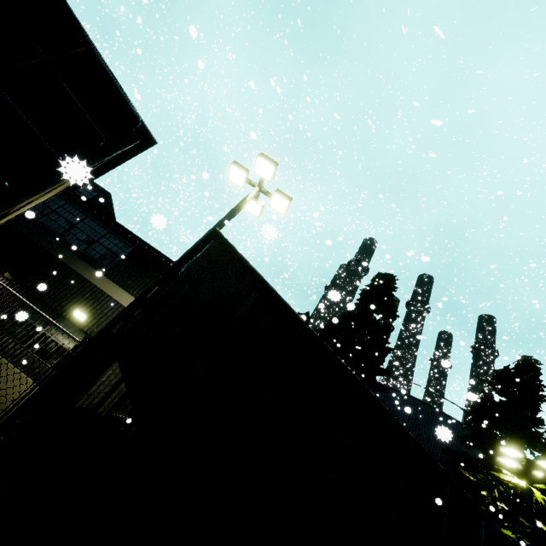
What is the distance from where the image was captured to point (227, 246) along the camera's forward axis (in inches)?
114

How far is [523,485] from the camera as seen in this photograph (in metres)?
12.6

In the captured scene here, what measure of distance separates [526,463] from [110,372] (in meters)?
18.3

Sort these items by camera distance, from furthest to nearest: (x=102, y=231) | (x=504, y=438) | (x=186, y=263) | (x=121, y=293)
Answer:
(x=504, y=438) → (x=102, y=231) → (x=121, y=293) → (x=186, y=263)

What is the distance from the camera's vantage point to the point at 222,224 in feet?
27.0

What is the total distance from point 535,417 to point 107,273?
2210 cm

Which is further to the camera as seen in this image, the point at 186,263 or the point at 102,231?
the point at 102,231

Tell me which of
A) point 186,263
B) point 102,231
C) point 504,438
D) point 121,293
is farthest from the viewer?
point 504,438

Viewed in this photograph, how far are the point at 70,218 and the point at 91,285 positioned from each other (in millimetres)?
3671

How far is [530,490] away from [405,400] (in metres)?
9.00

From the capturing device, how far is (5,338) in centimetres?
927

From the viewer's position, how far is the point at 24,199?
182 centimetres

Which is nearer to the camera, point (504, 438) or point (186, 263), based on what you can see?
point (186, 263)

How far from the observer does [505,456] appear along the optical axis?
13195 millimetres

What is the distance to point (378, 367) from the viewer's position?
1900 centimetres

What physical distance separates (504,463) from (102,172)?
2046 cm

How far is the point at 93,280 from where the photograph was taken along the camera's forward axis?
11.0 metres

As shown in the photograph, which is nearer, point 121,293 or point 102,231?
point 121,293

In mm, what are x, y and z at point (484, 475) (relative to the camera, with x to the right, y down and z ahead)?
(10562, 10135, 13656)

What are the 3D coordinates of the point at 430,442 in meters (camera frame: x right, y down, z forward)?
(10.89, 11.72, 18.89)

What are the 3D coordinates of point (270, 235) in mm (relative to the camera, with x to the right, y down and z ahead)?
(-27, -337, 2482)

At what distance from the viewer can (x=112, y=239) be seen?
1223 cm

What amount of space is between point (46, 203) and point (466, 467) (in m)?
24.0
